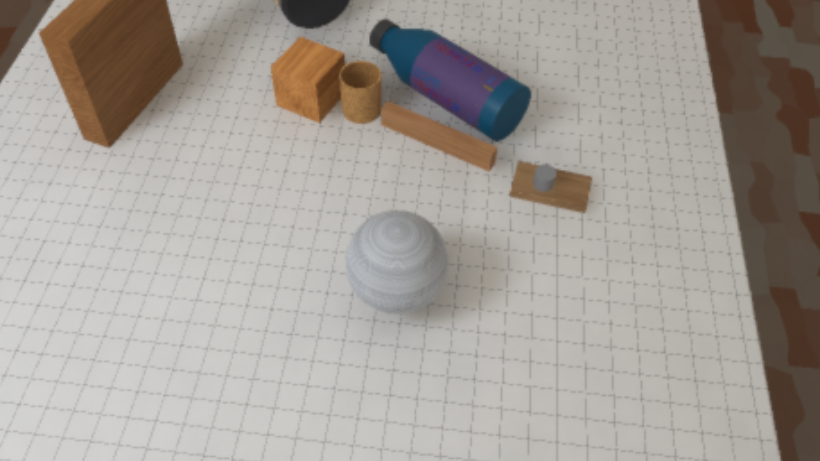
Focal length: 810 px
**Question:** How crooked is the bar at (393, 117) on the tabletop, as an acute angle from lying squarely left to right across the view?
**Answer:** 30 deg

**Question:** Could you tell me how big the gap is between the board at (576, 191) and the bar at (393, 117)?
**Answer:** 1.9 centimetres

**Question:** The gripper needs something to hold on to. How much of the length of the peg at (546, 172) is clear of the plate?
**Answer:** 1.5 centimetres

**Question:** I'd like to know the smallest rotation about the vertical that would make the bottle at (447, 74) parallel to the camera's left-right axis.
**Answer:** 43 deg

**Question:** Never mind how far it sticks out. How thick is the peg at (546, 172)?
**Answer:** 1.7 centimetres

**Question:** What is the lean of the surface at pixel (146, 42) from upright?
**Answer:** 0 deg

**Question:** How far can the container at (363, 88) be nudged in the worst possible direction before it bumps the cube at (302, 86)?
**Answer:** 0.6 centimetres

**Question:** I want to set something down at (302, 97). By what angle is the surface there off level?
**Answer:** 90 deg

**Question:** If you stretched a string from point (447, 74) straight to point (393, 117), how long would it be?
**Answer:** 6.0 centimetres

